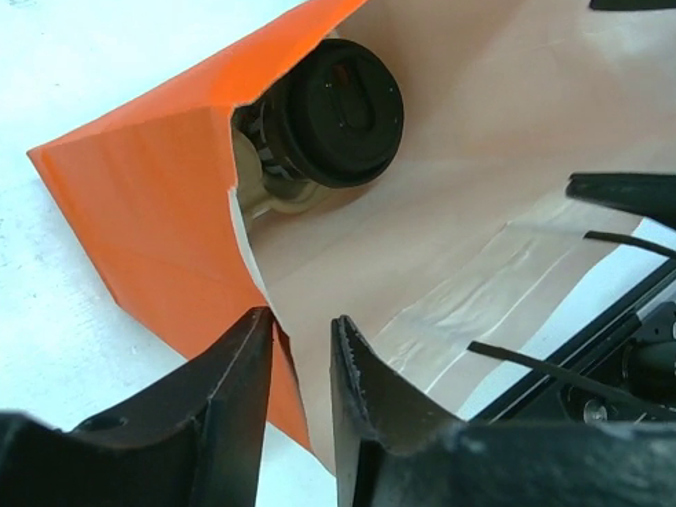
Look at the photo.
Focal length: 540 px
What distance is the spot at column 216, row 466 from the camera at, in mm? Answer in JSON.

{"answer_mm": 77}

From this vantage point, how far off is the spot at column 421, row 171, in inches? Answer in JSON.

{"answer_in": 14.2}

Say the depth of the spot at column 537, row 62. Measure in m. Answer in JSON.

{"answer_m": 0.277}

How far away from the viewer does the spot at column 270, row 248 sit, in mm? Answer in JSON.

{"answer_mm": 365}

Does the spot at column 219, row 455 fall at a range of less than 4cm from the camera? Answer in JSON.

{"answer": false}

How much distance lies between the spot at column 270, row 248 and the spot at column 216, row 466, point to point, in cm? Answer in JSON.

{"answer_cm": 29.1}

